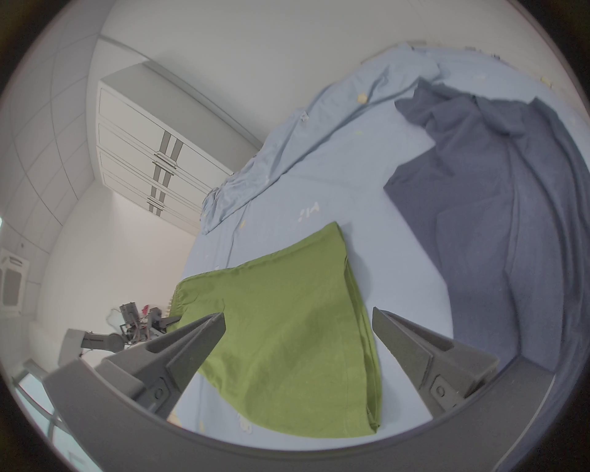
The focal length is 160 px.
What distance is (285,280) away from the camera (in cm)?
25.2

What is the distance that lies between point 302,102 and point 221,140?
2.506 feet

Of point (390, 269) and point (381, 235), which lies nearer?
point (390, 269)

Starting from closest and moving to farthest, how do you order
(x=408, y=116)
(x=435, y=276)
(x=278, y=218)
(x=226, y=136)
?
1. (x=435, y=276)
2. (x=408, y=116)
3. (x=278, y=218)
4. (x=226, y=136)

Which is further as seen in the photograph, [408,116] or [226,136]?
[226,136]

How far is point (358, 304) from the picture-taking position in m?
0.159

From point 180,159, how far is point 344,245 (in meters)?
1.492

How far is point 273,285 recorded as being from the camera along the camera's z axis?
26.6cm

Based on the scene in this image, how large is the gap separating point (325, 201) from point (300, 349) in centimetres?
23.8

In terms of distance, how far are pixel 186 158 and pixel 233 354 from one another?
4.634 ft

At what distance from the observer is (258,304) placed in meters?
0.268

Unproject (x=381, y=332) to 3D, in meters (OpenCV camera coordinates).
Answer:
(0.049, 0.054, 0.074)

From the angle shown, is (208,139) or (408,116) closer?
(408,116)

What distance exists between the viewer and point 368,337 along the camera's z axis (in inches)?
5.29

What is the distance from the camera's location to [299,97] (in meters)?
1.059

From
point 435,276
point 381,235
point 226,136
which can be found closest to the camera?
point 435,276

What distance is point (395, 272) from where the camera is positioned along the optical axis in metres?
0.152

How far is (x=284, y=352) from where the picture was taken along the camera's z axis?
16.7 cm

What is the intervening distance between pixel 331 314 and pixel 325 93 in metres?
0.646

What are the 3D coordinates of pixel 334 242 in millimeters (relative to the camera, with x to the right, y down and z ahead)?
(57, 10, 219)

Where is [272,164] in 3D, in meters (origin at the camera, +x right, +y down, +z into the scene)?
(-0.073, -0.236, 0.498)

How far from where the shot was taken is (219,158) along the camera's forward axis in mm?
1116

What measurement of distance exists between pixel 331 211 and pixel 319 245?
6.6 cm
